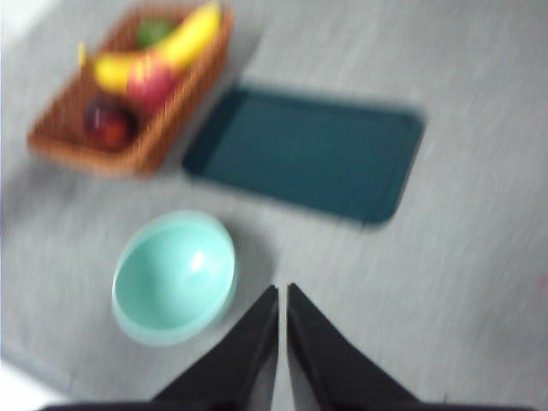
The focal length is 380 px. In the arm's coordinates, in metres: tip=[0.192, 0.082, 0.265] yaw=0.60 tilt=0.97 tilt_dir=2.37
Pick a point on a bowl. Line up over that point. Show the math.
Bowl: pixel (174, 284)
Going straight down, the gripper lands at: (361, 395)
Error right in the image ≈ -0.181 m
Error up in the image ≈ 0.108 m
Image right, in the arm's axes = (cos(yaw), sin(yaw)) = (cos(0.60), sin(0.60)) = (0.825, 0.565)
Image up, in the arm's axes = (-sin(yaw), cos(yaw)) = (-0.565, 0.825)
Move = error right × image right + error up × image up = -0.181 × (0.825, 0.565) + 0.108 × (-0.565, 0.825) = (-0.210, -0.013) m
New position = tip + move = (0.192, 0.082) + (-0.210, -0.013) = (-0.018, 0.069) m
Length of the move = √((-0.210)² + (-0.013)²) = 0.210 m
Lined up to begin with (within 0.02 m)? 0.210 ≥ 0.02, so no
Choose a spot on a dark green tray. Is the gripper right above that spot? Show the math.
Dark green tray: pixel (328, 156)
Going straight down, the gripper lands at: (361, 395)
Error right in the image ≈ -0.008 m
Error up in the image ≈ 0.248 m
Image right, in the arm's axes = (cos(yaw), sin(yaw)) = (cos(0.60), sin(0.60)) = (0.825, 0.565)
Image up, in the arm's axes = (-sin(yaw), cos(yaw)) = (-0.565, 0.825)
Move = error right × image right + error up × image up = -0.008 × (0.825, 0.565) + 0.248 × (-0.565, 0.825) = (-0.147, 0.200) m
New position = tip + move = (0.192, 0.082) + (-0.147, 0.200) = (0.045, 0.282) m
Length of the move = √((-0.147)² + 0.200²) = 0.248 m
Lined up (within 0.02 m)? 0.248 ≥ 0.02, so no
